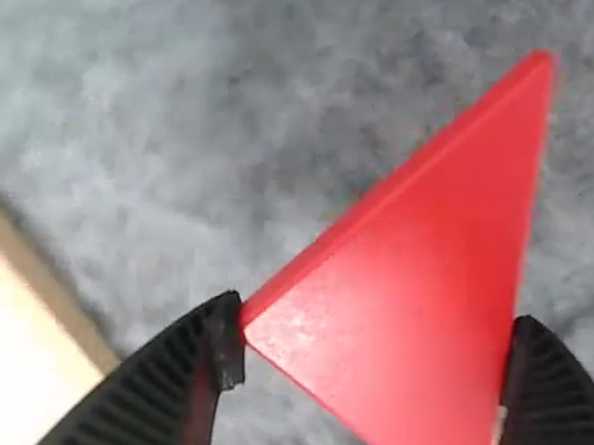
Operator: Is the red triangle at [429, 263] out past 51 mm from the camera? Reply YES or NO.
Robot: YES
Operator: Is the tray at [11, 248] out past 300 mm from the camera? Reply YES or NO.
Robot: NO
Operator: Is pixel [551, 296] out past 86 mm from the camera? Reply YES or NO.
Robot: YES
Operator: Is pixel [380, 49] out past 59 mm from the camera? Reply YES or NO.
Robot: YES
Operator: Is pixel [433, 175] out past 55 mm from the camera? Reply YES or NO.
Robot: YES
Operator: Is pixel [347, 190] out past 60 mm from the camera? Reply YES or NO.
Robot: YES
